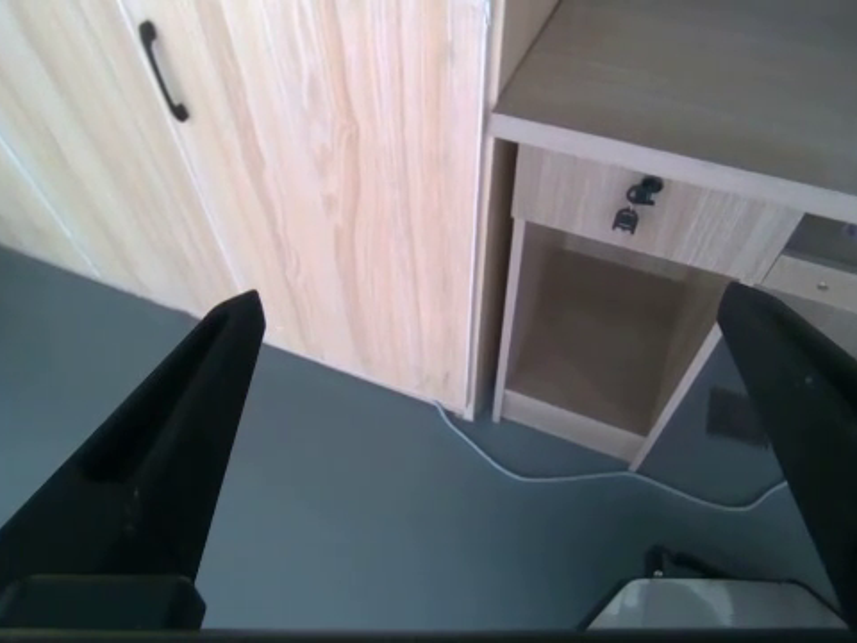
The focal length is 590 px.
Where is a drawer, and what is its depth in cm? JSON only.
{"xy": [713, 231], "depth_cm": 63.2}
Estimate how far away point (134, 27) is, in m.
0.688
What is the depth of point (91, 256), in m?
1.176
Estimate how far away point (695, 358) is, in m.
0.815
